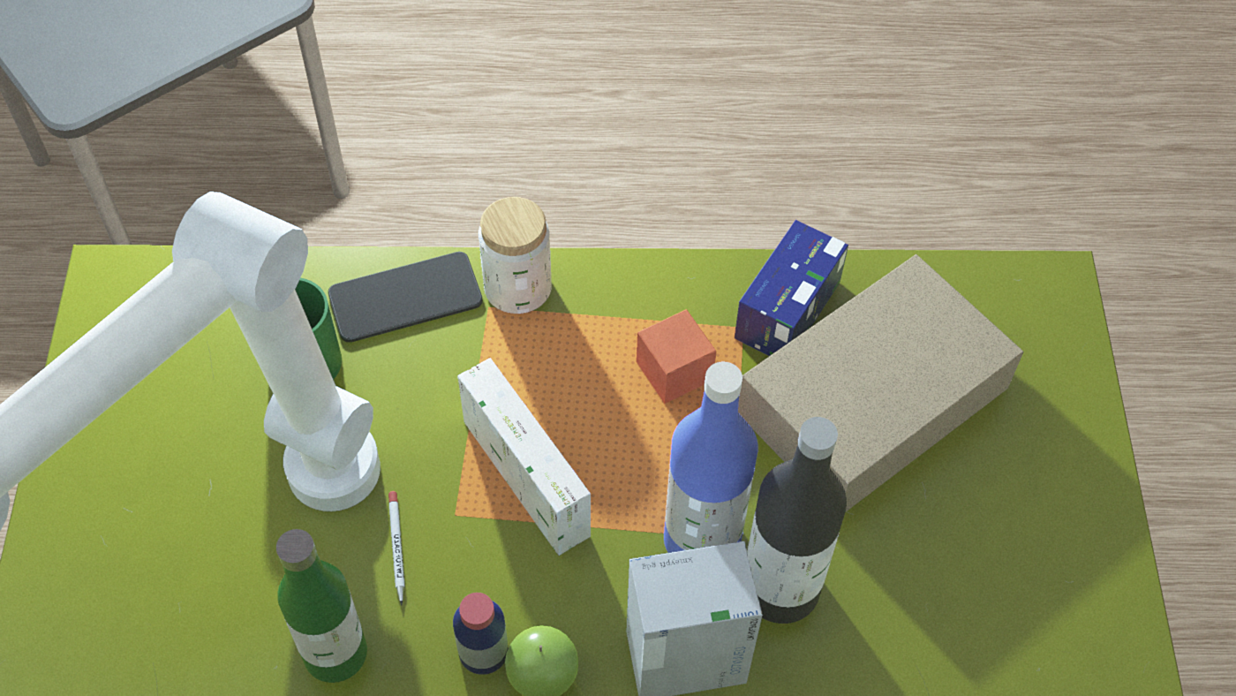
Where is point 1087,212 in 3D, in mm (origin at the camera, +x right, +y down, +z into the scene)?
(818, -236, 2701)

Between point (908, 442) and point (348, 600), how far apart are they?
55.9cm

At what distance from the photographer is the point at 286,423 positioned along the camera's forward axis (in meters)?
1.44

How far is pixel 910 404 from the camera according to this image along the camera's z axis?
152.1 centimetres

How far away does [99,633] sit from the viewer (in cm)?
145.9

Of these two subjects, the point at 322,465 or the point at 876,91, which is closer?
the point at 322,465

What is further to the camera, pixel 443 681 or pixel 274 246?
pixel 443 681

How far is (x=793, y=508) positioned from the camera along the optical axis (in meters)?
1.30

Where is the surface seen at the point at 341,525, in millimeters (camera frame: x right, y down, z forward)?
(-272, 175, 1523)

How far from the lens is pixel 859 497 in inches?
60.37

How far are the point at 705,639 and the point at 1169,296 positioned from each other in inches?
61.96

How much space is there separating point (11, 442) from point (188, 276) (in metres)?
0.18

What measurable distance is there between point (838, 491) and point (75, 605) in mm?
731

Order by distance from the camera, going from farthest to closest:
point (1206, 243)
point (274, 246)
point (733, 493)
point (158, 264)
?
1. point (1206, 243)
2. point (158, 264)
3. point (733, 493)
4. point (274, 246)

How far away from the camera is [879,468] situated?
1.51 metres

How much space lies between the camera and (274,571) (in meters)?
1.50

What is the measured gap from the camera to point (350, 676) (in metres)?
1.44
